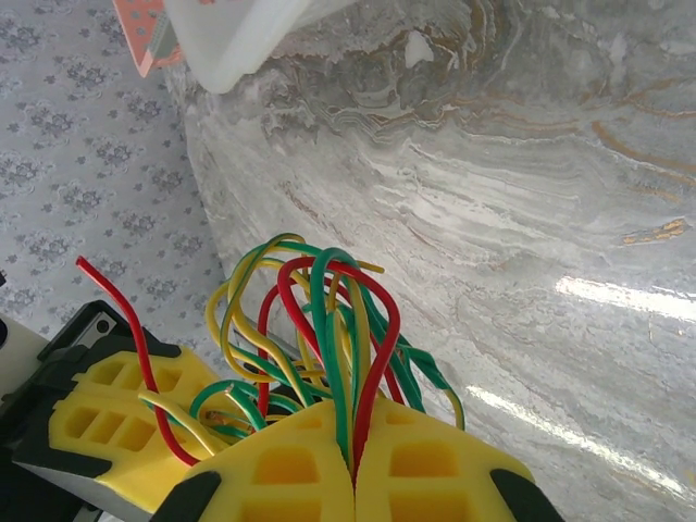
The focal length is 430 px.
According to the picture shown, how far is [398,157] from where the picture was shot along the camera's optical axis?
27.3cm

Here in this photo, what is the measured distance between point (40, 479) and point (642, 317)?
0.244 meters

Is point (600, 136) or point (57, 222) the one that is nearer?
point (600, 136)

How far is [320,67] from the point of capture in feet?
1.011

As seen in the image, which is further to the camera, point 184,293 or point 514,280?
point 184,293

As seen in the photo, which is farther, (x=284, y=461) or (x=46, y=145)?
(x=46, y=145)

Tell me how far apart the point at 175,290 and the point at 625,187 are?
717 mm

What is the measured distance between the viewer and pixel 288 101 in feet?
1.183

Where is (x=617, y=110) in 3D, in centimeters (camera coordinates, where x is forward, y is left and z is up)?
(16.2, -10.3, 5.8)

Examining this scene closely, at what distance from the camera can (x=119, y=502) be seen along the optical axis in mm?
137

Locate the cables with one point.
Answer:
(315, 326)

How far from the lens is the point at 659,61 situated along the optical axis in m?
0.147

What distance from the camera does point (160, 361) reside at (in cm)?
15.6

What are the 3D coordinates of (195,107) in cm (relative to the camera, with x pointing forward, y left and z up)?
(56.1, 20.5, 20.5)

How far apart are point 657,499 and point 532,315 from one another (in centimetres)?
10.3

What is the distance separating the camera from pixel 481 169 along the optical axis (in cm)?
22.4

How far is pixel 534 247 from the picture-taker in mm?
213

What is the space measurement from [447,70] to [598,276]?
4.97 inches
